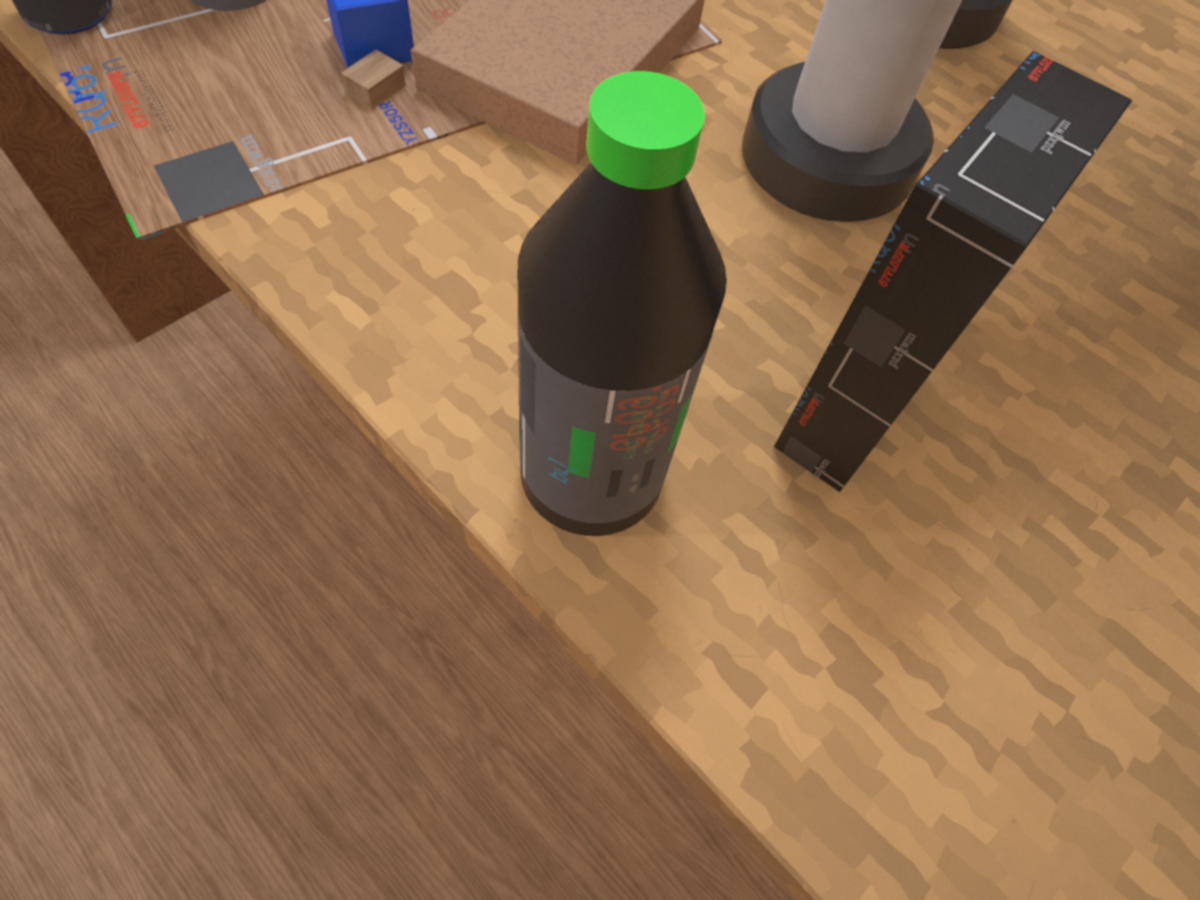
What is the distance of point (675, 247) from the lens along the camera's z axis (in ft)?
0.762

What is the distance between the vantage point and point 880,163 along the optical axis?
45.4 centimetres

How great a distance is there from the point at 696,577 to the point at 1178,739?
0.213 m

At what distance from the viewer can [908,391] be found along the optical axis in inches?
12.37

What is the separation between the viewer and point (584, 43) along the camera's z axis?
1.614 ft

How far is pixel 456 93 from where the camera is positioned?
485mm

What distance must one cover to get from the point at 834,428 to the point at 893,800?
0.504 ft

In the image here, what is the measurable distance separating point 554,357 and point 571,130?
251 millimetres

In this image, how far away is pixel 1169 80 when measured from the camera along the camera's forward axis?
0.573 metres

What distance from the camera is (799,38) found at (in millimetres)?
562

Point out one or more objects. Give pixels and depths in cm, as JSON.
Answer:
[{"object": "block", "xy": [373, 79], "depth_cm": 48.2}]

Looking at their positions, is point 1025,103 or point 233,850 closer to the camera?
point 1025,103

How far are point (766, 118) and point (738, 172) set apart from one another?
37 millimetres

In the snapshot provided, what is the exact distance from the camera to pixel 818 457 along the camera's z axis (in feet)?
1.247

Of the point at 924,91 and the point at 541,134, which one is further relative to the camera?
the point at 924,91

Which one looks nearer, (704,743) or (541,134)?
(704,743)

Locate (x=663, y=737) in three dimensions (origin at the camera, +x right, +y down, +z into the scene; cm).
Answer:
(2.6, 11.7, 32.9)

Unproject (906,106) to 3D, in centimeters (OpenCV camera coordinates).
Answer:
(16.7, -18.7, 44.1)
